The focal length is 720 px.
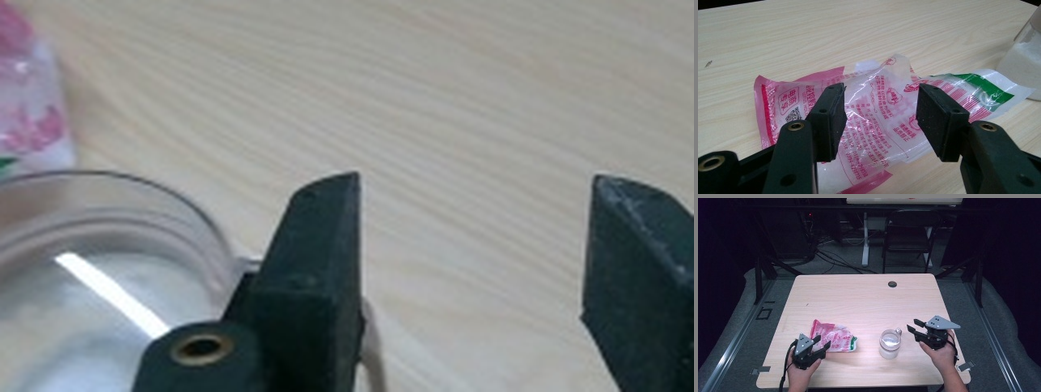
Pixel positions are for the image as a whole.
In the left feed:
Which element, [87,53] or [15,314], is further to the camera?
[87,53]

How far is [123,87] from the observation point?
1.273 ft

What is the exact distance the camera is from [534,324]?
0.873 ft

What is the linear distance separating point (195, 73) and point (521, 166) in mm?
183

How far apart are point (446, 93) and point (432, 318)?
0.479 ft

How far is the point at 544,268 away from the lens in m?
0.28

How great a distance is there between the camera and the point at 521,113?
1.181 ft

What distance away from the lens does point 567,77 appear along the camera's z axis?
0.38 meters

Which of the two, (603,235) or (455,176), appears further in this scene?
(455,176)

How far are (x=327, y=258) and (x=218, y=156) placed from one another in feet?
0.89

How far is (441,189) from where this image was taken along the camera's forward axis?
322 millimetres

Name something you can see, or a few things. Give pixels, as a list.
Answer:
- handle (373,376)

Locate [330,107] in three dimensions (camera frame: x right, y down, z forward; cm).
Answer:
(-0.8, -4.5, 36.9)

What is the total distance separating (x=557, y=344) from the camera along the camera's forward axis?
25.9 centimetres

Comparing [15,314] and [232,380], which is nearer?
[232,380]

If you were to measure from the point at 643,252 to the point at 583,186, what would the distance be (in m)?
0.25

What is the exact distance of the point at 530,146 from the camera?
0.34 metres

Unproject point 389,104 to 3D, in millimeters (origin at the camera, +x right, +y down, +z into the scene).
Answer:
(23, -48, 370)
